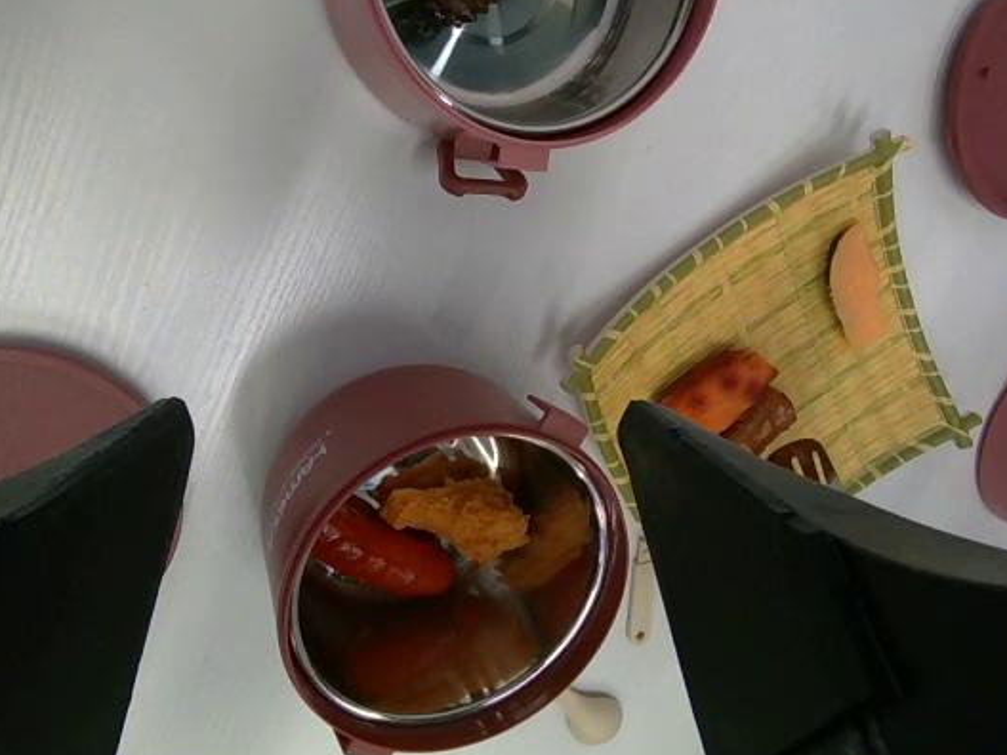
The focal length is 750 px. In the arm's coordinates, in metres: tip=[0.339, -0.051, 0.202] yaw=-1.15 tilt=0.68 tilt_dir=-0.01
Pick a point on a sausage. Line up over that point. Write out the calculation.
Sausage: at (382, 555)
Spot straight below the gripper: (275, 261)
Gap right in the image ~ 0.040 m
Gap up in the image ~ -0.135 m
Image right, in the arm's axes = (cos(yaw), sin(yaw)) = (cos(-1.15), sin(-1.15)) = (0.408, -0.913)
Image up, in the arm's axes = (-sin(yaw), cos(yaw)) = (0.913, 0.408)
Move = gap right * image right + gap up * image up = 0.040 * (0.408, -0.913) + (-0.135) * (0.913, 0.408) = (-0.107, -0.092) m
Target = tip + move = (0.339, -0.051) + (-0.107, -0.092) = (0.232, -0.143) m
Length of the move = sqrt((-0.107)**2 + (-0.092)**2) = 0.141 m
Lined up to begin with (within 0.02 m)? 0.141 >= 0.02, so no
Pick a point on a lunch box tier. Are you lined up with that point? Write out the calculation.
Lunch box tier: at (382, 433)
Spot straight below the gripper: (275, 261)
Gap right in the image ~ 0.027 m
Gap up in the image ~ -0.054 m
Image right, in the arm's axes = (cos(yaw), sin(yaw)) = (cos(-1.15), sin(-1.15)) = (0.408, -0.913)
Image up, in the arm's axes = (-sin(yaw), cos(yaw)) = (0.913, 0.408)
Move = gap right * image right + gap up * image up = 0.027 * (0.408, -0.913) + (-0.054) * (0.913, 0.408) = (-0.038, -0.047) m
Target = tip + move = (0.339, -0.051) + (-0.038, -0.047) = (0.301, -0.098) m
Length of the move = sqrt((-0.038)**2 + (-0.047)**2) = 0.060 m
Lined up (within 0.02 m)? 0.060 >= 0.02, so no
